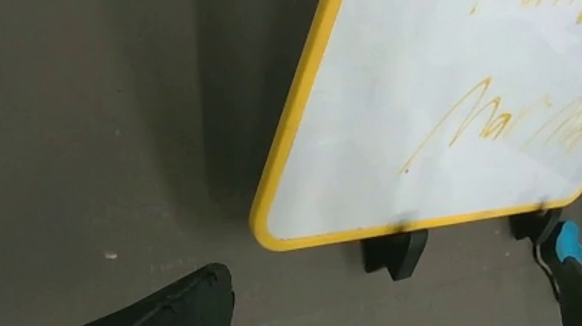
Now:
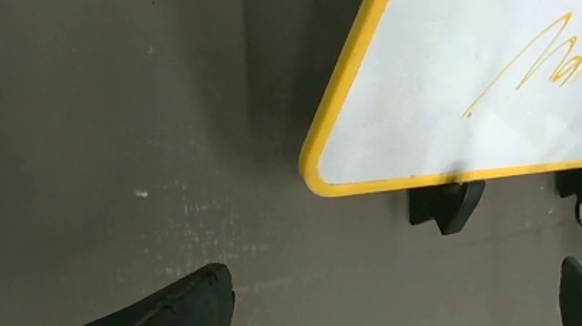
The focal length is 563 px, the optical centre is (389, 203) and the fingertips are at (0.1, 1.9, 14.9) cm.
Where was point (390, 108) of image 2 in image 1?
[329, 170]
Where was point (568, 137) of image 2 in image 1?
[511, 184]
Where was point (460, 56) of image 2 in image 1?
[389, 122]
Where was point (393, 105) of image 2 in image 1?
[331, 167]
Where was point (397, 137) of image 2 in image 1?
[339, 194]
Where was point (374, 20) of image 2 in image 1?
[303, 98]
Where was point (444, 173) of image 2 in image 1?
[391, 224]
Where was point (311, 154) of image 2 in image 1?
[259, 212]
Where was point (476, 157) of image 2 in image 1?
[420, 207]
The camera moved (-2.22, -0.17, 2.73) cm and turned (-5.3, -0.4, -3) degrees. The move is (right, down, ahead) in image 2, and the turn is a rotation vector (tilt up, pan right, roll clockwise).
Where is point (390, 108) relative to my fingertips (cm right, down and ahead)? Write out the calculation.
Same point in image 1: (329, 170)
Lens distortion: small
Corrected for the turn = (329, 170) rotated by (5.3, 0.4, 3) degrees = (336, 114)
Parallax in x = 336 - 390 = -54 px
Pixels from centre = 336 - 389 = -53 px
Depth = (focal length * move right - pixels from centre * move ahead) / parallax = (563 * (-2.22) - (-53) * 2.73) / (-54) = (-1249.86 - (-144.69)) / (-54) = -1105.17 / (-54) = 20.5 cm
Right of the camera = (x - centre x) * depth / focal length = (390 - 389) * 20.5 / 563 = 0.0 cm
Down from the camera = (y - centre y) * depth / focal length = (108 - 203) * 20.5 / 563 = -3.5 cm
From the fingertips = (right, down, depth) - fingertips = (0.0, -3.5, 20.5) - (0.1, 1.9, 14.9) = (-0.1, -5.4, 5.6) cm
Would closing now pinch that exact spot? no
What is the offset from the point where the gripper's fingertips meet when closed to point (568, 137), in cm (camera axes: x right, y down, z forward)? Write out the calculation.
Same point in image 1: (511, 184)
Lens distortion: small
Corrected for the turn = (511, 184) rotated by (5.3, 0.4, 3) degrees = (518, 138)
Parallax in x = 518 - 568 = -50 px
Pixels from centre = 518 - 389 = 129 px
Depth = (focal length * move right - pixels from centre * move ahead) / parallax = (563 * (-2.22) - 129 * 2.73) / (-50) = (-1249.86 - 352.17) / (-50) = -1602.03 / (-50) = 32.0 cm
Right of the camera = (x - centre x) * depth / focal length = (568 - 389) * 32.0 / 563 = 10.2 cm
Down from the camera = (y - centre y) * depth / focal length = (137 - 203) * 32.0 / 563 = -3.8 cm
From the fingertips = (right, down, depth) - fingertips = (10.2, -3.8, 32.0) - (0.1, 1.9, 14.9) = (10.1, -5.7, 17.1) cm
Would closing now pinch that exact spot? no
